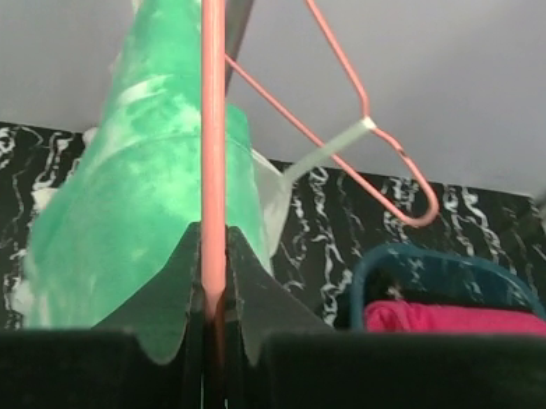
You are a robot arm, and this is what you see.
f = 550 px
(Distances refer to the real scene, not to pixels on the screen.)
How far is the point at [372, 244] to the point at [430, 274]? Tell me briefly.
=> roughly 9 centimeters
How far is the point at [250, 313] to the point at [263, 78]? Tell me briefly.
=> roughly 63 centimeters
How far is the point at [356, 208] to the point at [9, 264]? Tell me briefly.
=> roughly 48 centimeters
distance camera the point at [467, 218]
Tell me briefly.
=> The camera is 87 centimeters from the point at [467, 218].
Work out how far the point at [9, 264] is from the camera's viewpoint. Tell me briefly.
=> I'd estimate 62 centimeters.
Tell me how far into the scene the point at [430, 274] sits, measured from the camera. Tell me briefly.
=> It's about 74 centimeters away.
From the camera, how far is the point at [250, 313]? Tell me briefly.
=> 9 centimeters.
